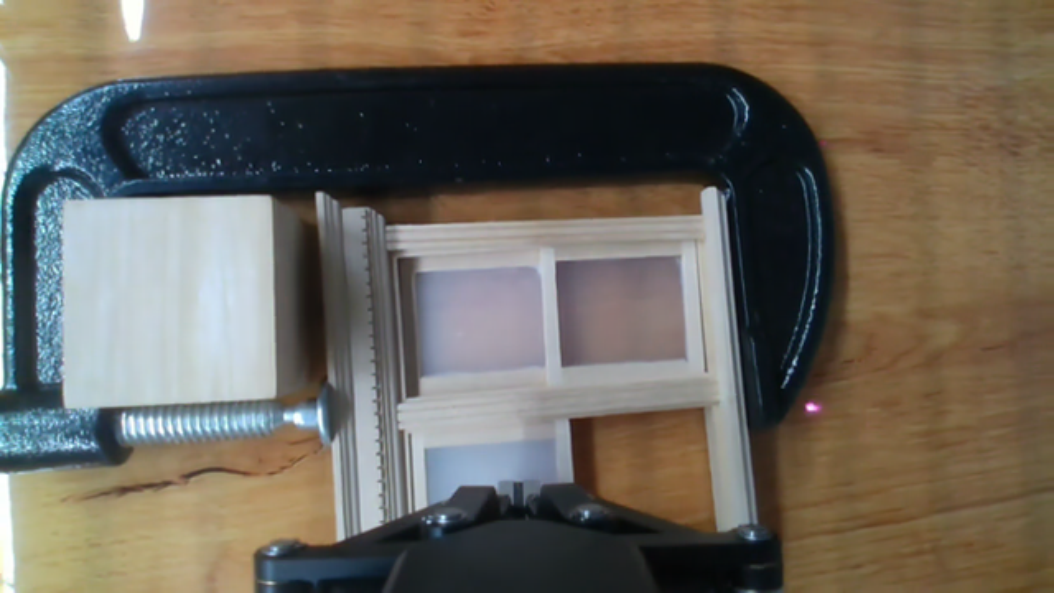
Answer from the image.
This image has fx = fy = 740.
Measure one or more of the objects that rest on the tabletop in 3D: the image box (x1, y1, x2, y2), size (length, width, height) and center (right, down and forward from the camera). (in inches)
- miniature wooden window frame: [318, 188, 756, 537], [5.8, 4.8, 0.9], [0.1, 1.0, 10.8] in

